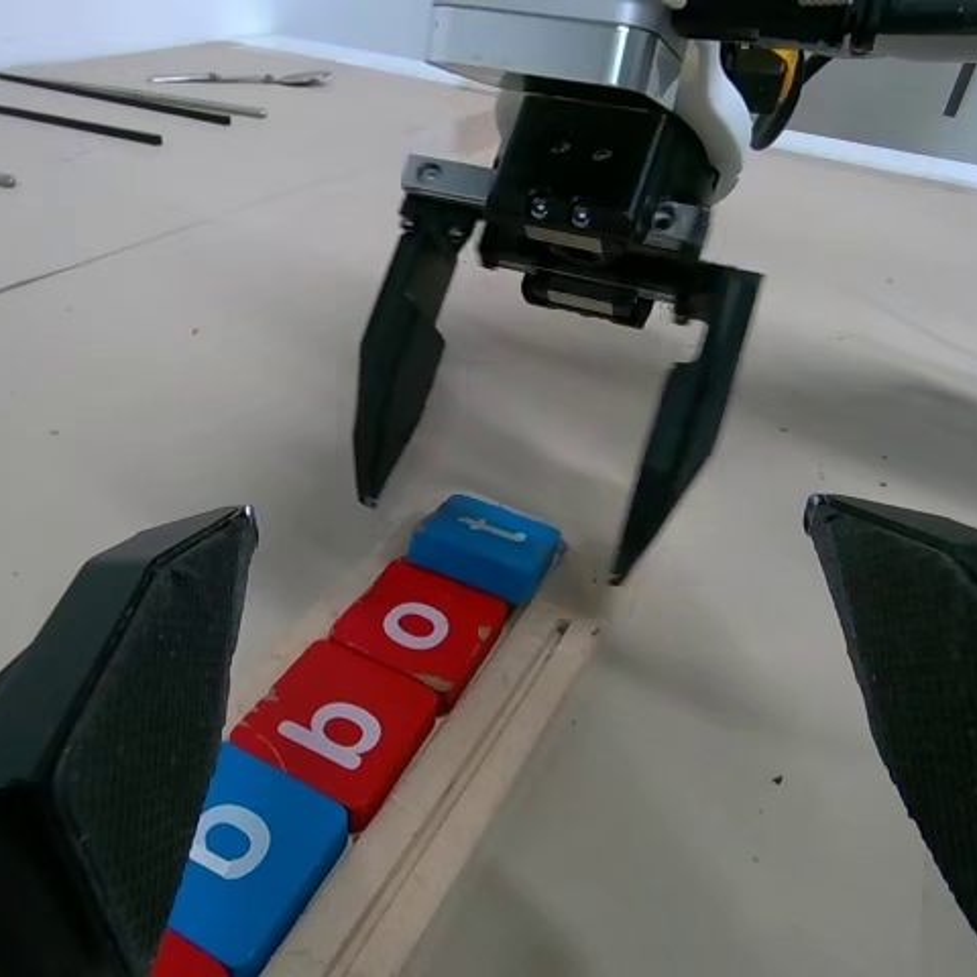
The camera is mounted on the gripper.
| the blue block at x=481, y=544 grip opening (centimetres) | 3.1 |
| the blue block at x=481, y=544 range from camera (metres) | 0.191 |
